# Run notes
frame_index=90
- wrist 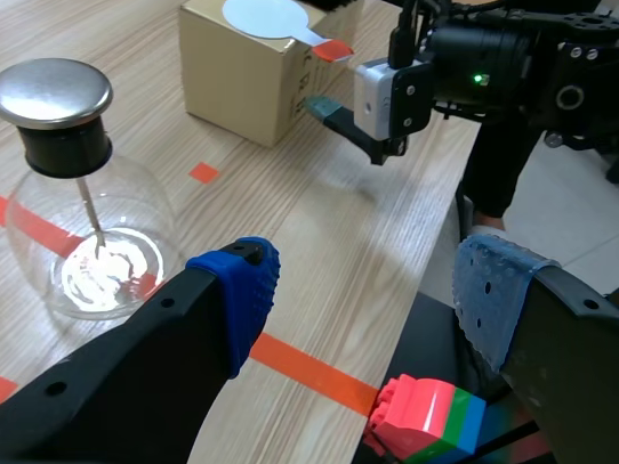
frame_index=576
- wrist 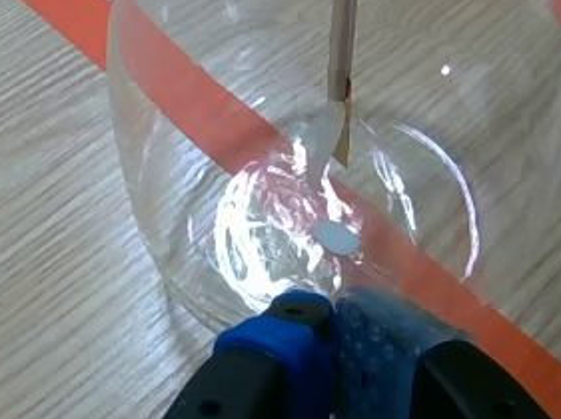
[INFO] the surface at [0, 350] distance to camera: 18.3 centimeters
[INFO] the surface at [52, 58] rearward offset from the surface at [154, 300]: 4.8 centimeters
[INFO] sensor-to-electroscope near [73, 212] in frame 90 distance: 23.3 centimeters
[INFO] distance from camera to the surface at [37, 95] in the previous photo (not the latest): 19.9 centimeters
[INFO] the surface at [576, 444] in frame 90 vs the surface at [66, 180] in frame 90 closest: The surface at [576, 444] in frame 90
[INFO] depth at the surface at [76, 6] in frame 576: 24.9 centimeters
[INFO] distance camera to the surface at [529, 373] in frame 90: 10.3 centimeters
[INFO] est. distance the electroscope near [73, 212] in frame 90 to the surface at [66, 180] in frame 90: 1.7 centimeters
